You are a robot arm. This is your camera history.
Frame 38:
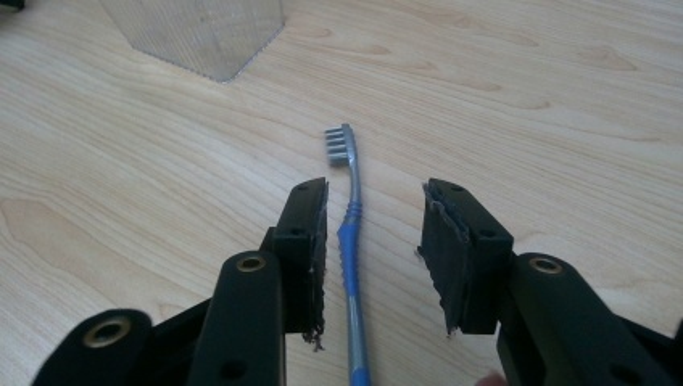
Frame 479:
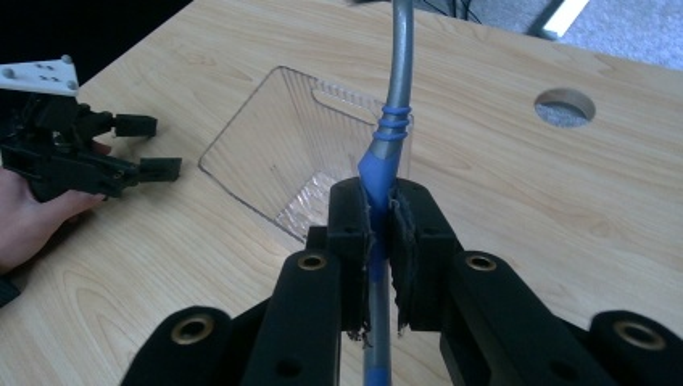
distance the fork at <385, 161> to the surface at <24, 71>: 31.3 cm
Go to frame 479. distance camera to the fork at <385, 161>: 9.7 cm
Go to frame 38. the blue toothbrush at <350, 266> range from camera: 17.4 cm
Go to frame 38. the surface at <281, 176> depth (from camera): 20.9 cm
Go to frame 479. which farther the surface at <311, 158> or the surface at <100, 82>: the surface at <100, 82>
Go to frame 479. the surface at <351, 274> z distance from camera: 7.9 cm
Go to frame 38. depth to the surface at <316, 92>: 24.3 cm
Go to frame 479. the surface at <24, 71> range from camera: 26.3 cm
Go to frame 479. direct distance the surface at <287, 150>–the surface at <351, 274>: 21.7 cm
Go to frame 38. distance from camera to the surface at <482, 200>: 19.7 cm
